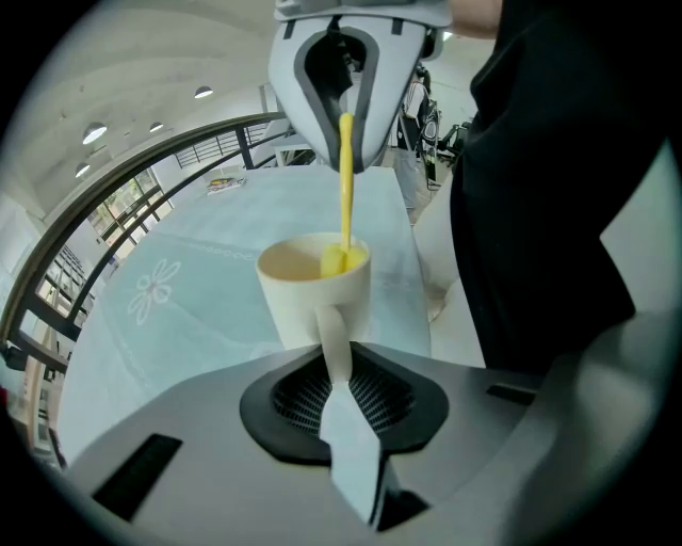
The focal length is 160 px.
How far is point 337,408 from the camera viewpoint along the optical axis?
121 mm

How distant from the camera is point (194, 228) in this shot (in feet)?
1.05

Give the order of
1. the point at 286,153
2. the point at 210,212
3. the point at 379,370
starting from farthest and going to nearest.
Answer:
the point at 286,153
the point at 210,212
the point at 379,370

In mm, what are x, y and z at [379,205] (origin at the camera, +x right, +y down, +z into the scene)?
(96, -141, 345)

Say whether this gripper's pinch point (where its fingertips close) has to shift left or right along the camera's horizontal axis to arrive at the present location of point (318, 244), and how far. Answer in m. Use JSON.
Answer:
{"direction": "left", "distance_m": 0.024}

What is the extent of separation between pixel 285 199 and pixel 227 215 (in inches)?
5.94

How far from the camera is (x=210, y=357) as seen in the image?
14.5cm

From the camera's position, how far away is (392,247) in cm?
25.4

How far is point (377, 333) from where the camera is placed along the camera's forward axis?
0.549 feet

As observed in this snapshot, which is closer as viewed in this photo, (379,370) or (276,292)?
(379,370)

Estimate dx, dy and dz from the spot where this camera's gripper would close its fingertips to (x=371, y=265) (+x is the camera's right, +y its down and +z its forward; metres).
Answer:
(0.041, -0.057, 0.122)

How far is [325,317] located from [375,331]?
9.5 cm

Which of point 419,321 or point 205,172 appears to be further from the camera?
point 205,172

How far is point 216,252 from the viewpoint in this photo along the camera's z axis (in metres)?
0.26

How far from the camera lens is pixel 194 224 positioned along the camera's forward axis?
332 mm

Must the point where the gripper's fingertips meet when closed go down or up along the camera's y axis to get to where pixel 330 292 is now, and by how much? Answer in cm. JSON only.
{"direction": "up", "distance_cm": 3.7}

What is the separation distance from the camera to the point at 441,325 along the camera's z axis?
0.15 m

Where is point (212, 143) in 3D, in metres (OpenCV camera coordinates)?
(-4.191, -4.158, 3.725)

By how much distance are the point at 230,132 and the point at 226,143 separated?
1.285 feet

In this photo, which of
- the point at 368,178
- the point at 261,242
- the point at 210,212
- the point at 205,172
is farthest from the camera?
the point at 205,172

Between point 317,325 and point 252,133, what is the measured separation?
212.85 inches

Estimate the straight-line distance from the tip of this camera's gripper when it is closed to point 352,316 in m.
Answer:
0.02

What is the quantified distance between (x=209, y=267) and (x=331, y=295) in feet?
0.85

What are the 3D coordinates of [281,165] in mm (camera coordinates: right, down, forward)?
(-490, -892, 1232)

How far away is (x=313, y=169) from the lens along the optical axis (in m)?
0.52

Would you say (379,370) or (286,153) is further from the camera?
(286,153)
